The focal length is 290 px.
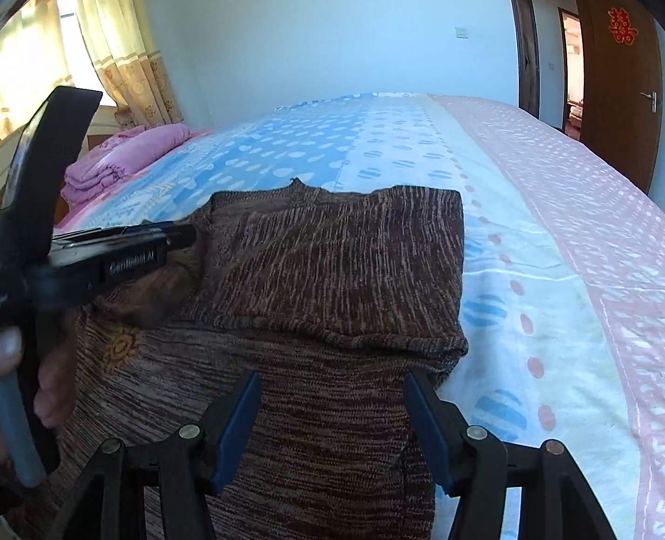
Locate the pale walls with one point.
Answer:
(328,32)

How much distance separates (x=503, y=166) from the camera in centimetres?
33.9

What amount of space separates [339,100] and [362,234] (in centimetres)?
108.9

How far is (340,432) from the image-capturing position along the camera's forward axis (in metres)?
0.119

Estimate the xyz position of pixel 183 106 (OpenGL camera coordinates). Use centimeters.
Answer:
(-108.0, 124.1, -166.0)

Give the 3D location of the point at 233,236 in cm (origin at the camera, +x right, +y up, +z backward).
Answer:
(-9.8, 3.5, -27.1)

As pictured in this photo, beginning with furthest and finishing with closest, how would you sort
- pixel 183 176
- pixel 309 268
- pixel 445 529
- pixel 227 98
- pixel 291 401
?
pixel 227 98 → pixel 183 176 → pixel 309 268 → pixel 291 401 → pixel 445 529

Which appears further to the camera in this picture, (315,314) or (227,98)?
(227,98)

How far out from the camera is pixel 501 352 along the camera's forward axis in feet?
0.455

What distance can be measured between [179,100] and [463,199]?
7.107 ft

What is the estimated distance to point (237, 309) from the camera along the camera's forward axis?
0.631 ft

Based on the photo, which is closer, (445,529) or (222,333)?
(445,529)

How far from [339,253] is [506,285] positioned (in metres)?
0.126

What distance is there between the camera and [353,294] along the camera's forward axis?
0.603 ft

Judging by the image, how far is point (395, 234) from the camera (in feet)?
0.725

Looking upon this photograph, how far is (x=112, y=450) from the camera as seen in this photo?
0.164 feet

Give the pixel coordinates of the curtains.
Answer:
(16,69)

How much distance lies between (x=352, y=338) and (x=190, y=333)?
0.389 feet

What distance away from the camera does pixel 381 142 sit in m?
0.450
